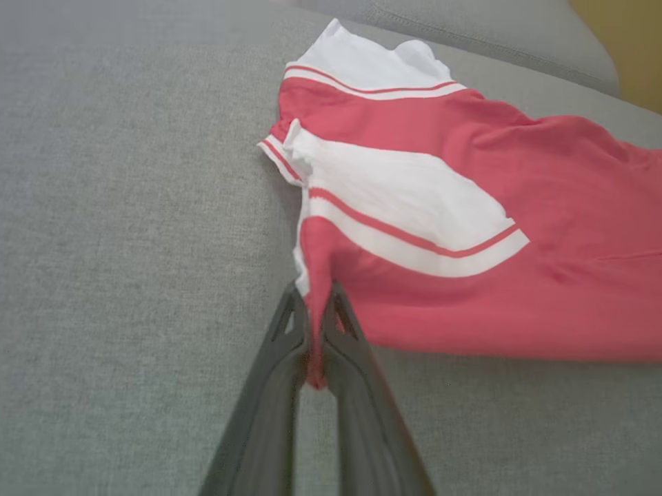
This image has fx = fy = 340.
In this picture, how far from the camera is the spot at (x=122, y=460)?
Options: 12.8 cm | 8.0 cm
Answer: 12.8 cm
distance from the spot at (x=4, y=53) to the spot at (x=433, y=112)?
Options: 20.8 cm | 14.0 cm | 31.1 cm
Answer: 31.1 cm
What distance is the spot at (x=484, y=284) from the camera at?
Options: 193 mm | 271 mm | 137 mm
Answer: 193 mm
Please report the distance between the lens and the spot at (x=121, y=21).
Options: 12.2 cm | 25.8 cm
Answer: 25.8 cm
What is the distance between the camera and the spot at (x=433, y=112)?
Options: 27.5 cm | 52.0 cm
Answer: 27.5 cm
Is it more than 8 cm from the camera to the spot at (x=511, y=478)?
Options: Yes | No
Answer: Yes
